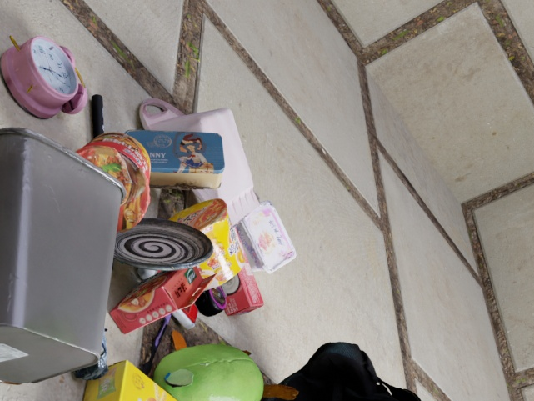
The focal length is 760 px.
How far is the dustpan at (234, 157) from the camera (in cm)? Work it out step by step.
Edge pixels: (148, 98), (238, 222)
Actual span parallel to the image plane: about 29.2 cm
Span in the image = sqrt((238 - 148)^2 + (222 - 98)^2) = 153 px
Distance from the camera = focal length * actual span / span in the image = 760 * 29.2 / 153 = 145.0 cm
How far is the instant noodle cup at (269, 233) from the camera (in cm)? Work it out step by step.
Edge pixels: (250, 211), (279, 269)
Actual span parallel to the image plane: about 13.0 cm
Span in the image = sqrt((279 - 250)^2 + (269 - 211)^2) = 65 px
Distance from the camera = focal length * actual span / span in the image = 760 * 13.0 / 65 = 152.0 cm
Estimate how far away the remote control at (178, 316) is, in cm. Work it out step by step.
Edge pixels: (135, 269), (195, 322)
Actual span parallel to the image plane: about 13.0 cm
Span in the image = sqrt((195 - 135)^2 + (322 - 269)^2) = 80 px
Distance from the camera = focal length * actual span / span in the image = 760 * 13.0 / 80 = 123.5 cm
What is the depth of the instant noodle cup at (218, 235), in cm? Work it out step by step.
Edge pixels: (192, 205), (231, 279)
Actual span parallel to the image plane: about 14.0 cm
Span in the image = sqrt((231 - 192)^2 + (279 - 205)^2) = 84 px
Distance from the camera = focal length * actual span / span in the image = 760 * 14.0 / 84 = 126.7 cm
